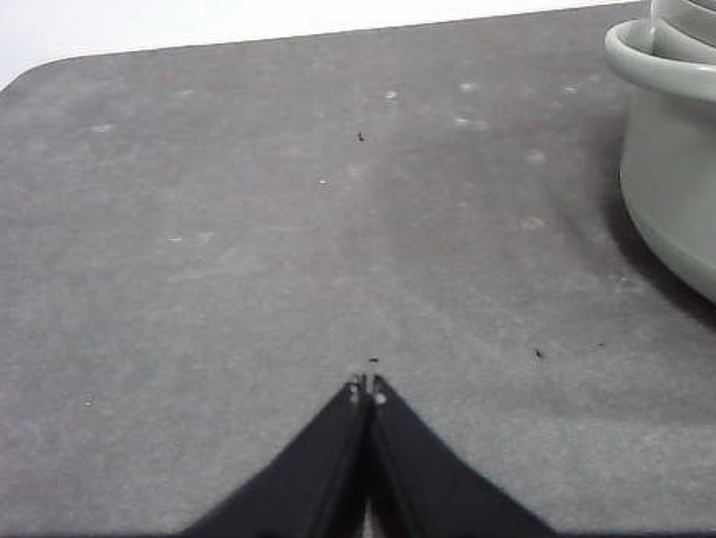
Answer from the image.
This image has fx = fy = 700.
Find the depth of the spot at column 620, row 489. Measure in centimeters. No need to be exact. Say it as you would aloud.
twenty-five centimetres

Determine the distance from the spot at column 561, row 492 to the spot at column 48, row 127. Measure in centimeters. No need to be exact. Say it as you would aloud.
fifty-one centimetres

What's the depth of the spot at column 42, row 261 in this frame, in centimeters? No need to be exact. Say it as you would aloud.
forty-one centimetres

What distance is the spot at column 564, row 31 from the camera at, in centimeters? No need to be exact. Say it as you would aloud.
sixty-six centimetres

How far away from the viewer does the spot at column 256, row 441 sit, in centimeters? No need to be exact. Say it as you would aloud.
twenty-eight centimetres

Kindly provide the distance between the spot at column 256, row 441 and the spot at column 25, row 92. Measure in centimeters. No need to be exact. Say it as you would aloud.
fifty-three centimetres

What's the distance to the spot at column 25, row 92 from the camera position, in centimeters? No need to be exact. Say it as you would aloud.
sixty-seven centimetres

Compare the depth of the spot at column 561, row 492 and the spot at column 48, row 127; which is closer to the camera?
the spot at column 561, row 492

